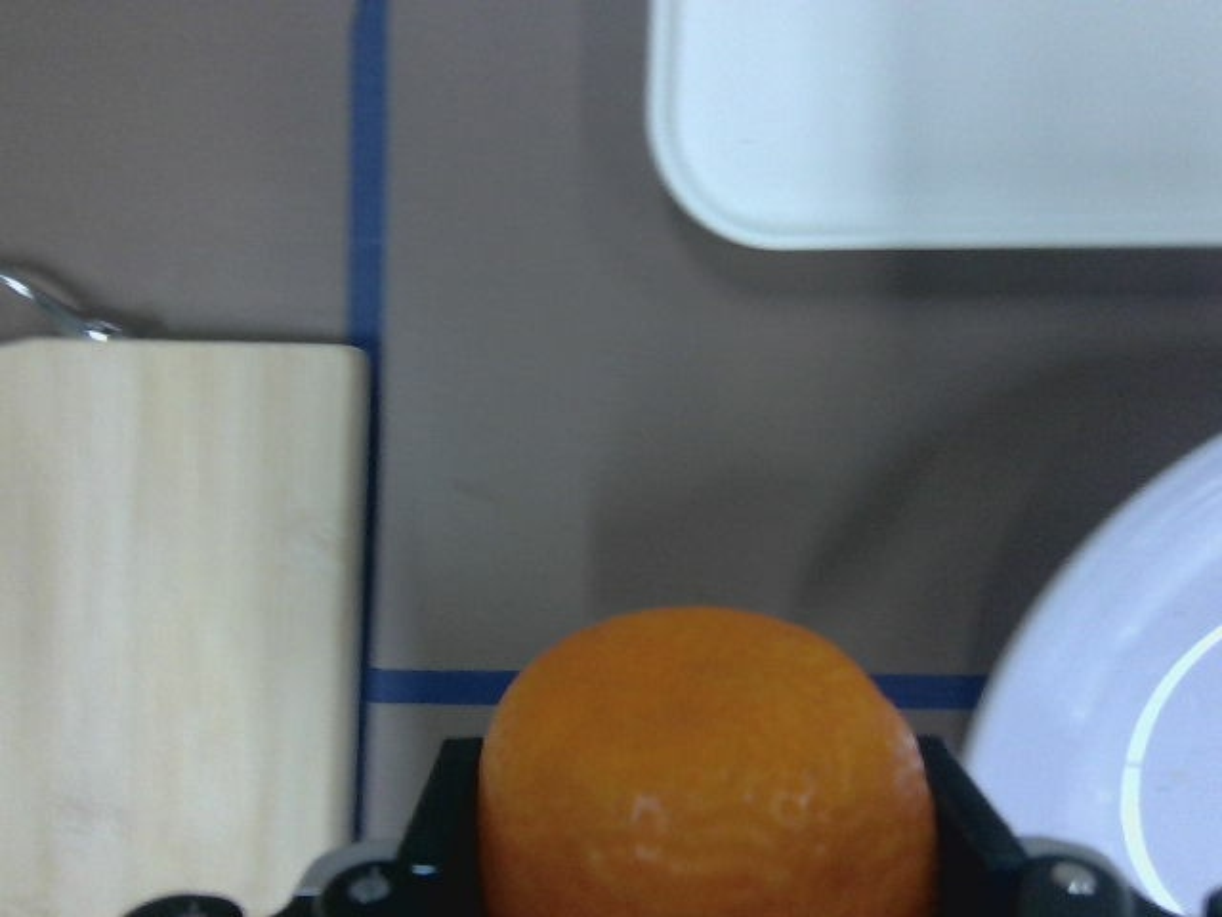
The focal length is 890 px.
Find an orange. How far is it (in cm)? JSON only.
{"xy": [690, 763], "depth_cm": 11.9}
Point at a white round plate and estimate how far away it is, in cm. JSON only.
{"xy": [1093, 749], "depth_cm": 24.1}
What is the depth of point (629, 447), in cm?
24.3
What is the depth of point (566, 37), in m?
0.230
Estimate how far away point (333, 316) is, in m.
0.237
